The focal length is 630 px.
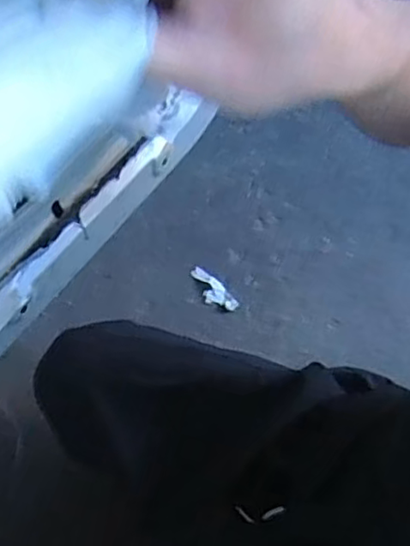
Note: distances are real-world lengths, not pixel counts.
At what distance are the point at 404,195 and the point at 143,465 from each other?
86.3 cm

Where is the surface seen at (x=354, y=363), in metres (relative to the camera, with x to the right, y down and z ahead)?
(0.261, 0.158, 1.092)

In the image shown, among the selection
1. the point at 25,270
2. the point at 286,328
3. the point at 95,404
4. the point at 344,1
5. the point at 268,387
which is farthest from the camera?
the point at 286,328

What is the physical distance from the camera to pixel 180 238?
1221 mm

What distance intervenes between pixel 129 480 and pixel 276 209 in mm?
702

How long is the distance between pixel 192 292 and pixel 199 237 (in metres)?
0.14

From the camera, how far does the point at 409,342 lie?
3.710 ft

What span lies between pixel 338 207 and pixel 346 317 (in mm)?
272

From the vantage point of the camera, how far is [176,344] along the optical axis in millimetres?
763

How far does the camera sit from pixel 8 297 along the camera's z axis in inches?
18.47

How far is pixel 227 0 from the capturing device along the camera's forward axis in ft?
0.68

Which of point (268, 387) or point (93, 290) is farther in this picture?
point (93, 290)

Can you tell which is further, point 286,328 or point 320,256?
point 320,256

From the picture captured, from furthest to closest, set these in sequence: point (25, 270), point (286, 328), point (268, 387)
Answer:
point (286, 328) > point (268, 387) > point (25, 270)

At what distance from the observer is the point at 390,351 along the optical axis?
1119 millimetres

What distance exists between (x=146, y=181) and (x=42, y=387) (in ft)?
1.22

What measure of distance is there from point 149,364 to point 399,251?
0.71 metres

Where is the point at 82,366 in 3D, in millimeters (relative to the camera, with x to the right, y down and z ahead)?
(-152, 117, 785)

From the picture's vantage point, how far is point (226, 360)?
733 millimetres

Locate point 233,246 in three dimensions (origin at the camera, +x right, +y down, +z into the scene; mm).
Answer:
(56, -50, 1231)

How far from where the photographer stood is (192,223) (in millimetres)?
1234

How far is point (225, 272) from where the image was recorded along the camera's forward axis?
117.8cm

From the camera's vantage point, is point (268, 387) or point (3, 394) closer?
point (268, 387)
